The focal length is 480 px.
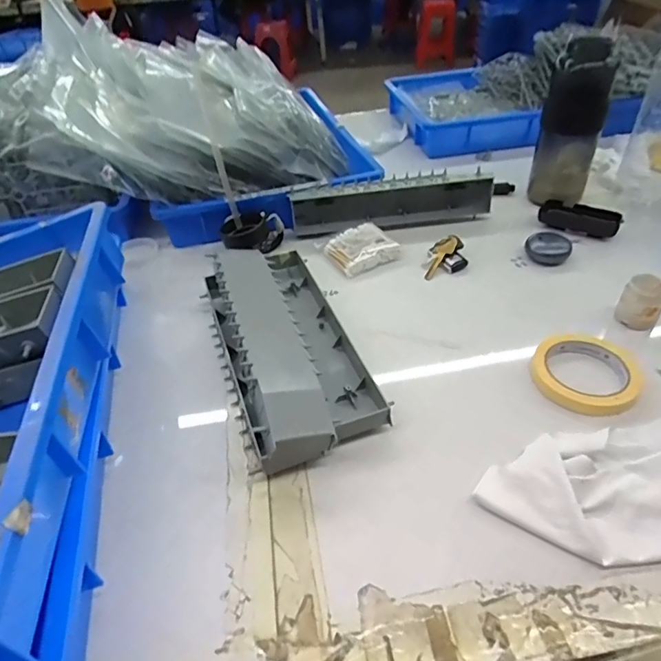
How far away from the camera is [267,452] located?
41.0 centimetres

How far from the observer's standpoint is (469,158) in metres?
0.97

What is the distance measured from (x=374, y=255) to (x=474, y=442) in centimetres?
30.3

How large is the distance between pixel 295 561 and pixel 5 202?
0.70 meters

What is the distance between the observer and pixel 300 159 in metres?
0.79

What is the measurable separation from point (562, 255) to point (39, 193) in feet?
2.55

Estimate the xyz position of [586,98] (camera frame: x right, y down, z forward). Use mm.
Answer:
(348, -315, 649)

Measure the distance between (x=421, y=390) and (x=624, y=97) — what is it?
88.9 centimetres

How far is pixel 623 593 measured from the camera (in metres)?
0.35

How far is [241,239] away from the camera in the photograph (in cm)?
68.5

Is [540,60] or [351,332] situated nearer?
[351,332]

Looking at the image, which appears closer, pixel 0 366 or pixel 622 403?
pixel 0 366

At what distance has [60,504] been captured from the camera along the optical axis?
32.9 centimetres

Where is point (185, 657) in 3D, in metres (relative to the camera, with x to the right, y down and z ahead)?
(-0.101, 0.227, 0.333)

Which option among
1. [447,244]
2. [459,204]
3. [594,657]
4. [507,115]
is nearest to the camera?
[594,657]

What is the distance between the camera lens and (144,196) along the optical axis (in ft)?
2.24

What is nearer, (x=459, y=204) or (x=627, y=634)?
(x=627, y=634)

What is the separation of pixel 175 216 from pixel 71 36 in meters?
0.34

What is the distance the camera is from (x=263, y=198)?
74.2cm

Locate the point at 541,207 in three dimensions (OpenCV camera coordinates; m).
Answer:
(0.332, -0.193, 0.751)

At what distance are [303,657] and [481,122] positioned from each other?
940mm

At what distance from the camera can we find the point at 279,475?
0.43 metres

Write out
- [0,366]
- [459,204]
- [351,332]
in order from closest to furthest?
[0,366]
[351,332]
[459,204]
